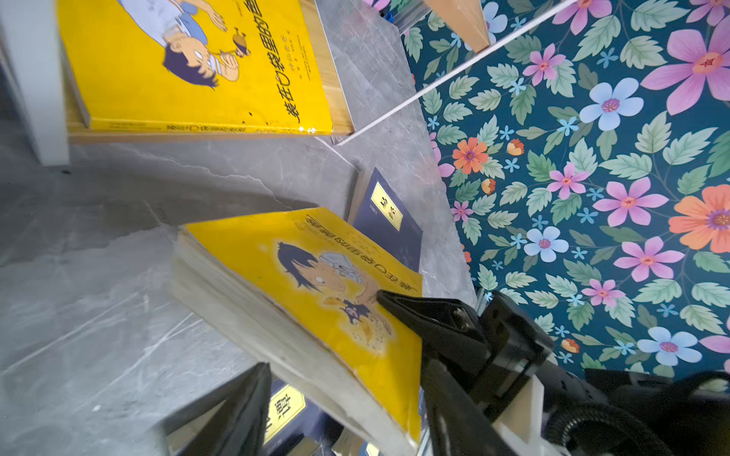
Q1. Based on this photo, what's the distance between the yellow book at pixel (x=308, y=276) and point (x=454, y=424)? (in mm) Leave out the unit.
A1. 101

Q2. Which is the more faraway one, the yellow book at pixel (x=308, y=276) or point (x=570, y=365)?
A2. point (x=570, y=365)

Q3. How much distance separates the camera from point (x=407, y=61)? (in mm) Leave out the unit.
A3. 646

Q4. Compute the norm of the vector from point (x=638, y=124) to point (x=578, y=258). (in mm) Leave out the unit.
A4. 280

